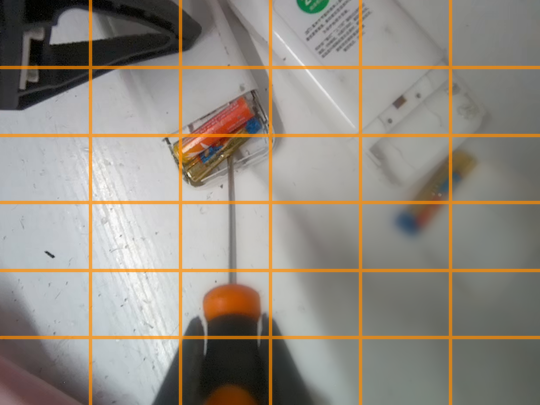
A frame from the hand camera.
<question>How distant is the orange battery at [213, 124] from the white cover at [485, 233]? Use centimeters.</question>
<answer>13.5 centimetres</answer>
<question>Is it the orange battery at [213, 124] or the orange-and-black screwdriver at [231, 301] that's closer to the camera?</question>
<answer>The orange-and-black screwdriver</answer>
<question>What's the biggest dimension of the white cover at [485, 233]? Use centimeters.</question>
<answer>5.8 centimetres</answer>
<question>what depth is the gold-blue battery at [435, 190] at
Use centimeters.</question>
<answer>13.3 centimetres</answer>
